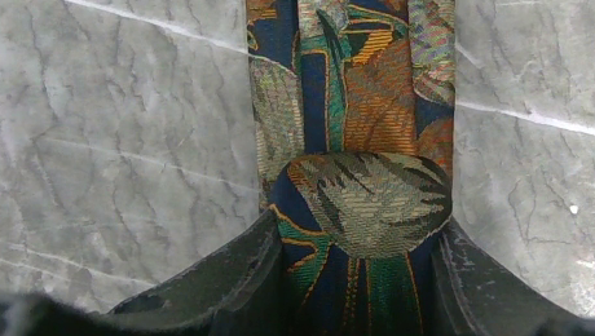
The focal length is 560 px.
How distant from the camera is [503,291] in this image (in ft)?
0.295

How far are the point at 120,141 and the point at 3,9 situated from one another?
57 mm

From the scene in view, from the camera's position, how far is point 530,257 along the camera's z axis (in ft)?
0.499

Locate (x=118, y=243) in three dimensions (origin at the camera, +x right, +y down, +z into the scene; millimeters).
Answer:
(-50, 22, 173)

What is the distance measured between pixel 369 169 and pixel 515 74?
6.8 cm

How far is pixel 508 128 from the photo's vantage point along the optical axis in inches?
6.14

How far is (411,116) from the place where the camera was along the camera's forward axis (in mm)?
153

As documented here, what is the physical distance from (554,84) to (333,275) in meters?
0.104

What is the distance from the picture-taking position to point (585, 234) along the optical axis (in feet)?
0.492

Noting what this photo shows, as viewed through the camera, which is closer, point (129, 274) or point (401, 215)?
point (401, 215)

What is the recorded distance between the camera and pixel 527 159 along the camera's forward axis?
0.507 ft

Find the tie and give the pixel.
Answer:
[370,202]

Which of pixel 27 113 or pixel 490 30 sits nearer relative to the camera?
pixel 490 30

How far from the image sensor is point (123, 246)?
6.80 inches

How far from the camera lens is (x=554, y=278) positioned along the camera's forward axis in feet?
0.494

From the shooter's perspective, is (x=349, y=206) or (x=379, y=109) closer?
(x=349, y=206)

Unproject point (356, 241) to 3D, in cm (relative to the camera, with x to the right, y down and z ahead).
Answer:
(1.3, 1.6, 12.0)

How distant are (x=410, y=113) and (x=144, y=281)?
0.090m
